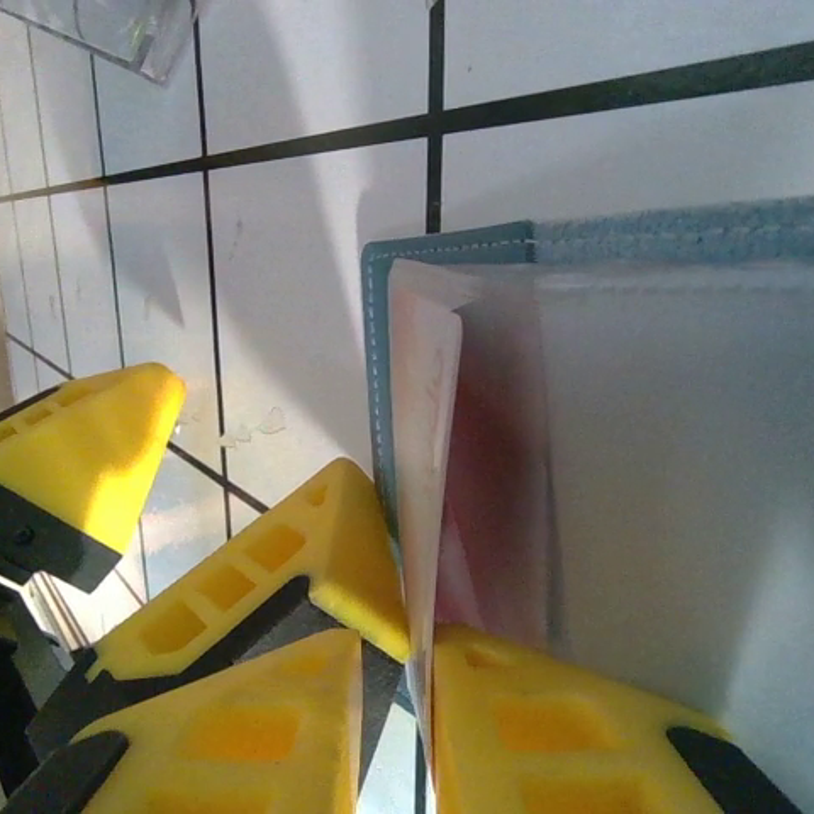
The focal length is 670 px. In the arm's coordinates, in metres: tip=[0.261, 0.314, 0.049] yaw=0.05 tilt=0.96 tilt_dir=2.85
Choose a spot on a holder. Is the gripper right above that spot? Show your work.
Holder: pixel (648, 243)
Where the gripper would land: (510, 611)
Gap right in the image ≈ 0.016 m
Gap up in the image ≈ 0.056 m
Image right, in the arm's axes = (cos(yaw), sin(yaw)) = (cos(0.05), sin(0.05)) = (0.999, 0.050)
Image up, in the arm's axes = (-sin(yaw), cos(yaw)) = (-0.050, 0.999)
Move = gap right × image right + gap up × image up = 0.016 × (0.999, 0.050) + 0.056 × (-0.050, 0.999) = (0.013, 0.057) m
Goal = tip + move = (0.261, 0.314) + (0.013, 0.057) = (0.274, 0.371) m
Length of the move = √(0.013² + 0.057²) = 0.058 m
Lined up (within 0.02 m)? 0.058 ≥ 0.02, so no
